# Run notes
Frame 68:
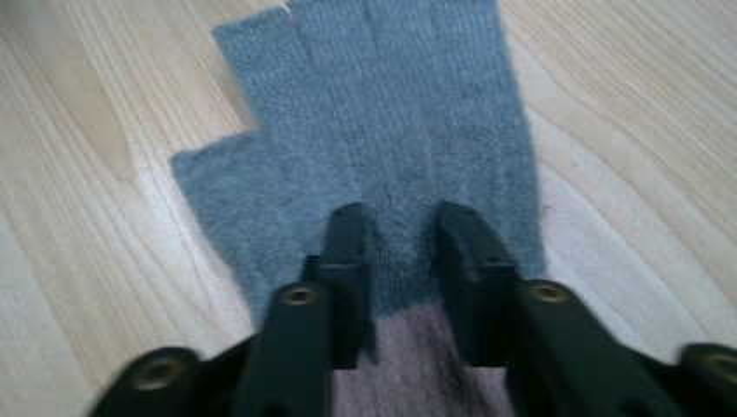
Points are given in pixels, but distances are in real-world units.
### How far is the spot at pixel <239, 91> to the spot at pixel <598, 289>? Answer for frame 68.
roughly 128 mm

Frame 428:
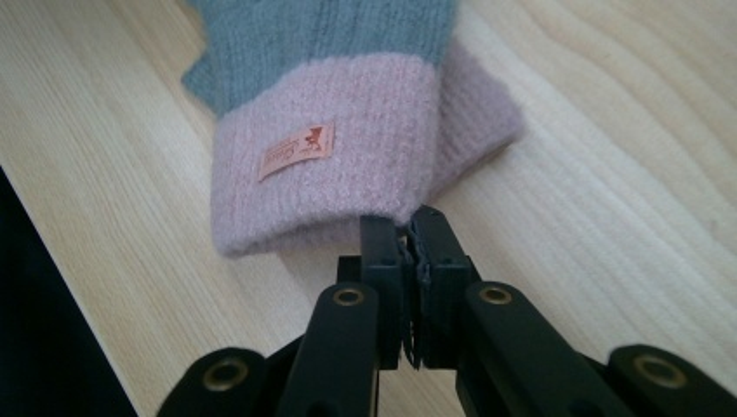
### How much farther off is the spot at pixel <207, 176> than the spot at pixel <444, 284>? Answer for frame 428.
roughly 86 mm

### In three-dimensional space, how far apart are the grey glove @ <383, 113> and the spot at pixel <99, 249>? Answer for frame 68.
roughly 97 mm

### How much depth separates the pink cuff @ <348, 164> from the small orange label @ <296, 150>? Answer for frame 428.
roughly 22 mm

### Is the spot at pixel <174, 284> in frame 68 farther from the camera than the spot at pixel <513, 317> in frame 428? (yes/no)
yes

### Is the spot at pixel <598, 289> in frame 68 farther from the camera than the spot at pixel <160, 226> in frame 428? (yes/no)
no

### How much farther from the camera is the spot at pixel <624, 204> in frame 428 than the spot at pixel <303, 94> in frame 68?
38 mm

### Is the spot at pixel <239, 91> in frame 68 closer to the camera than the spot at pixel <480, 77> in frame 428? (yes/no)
yes

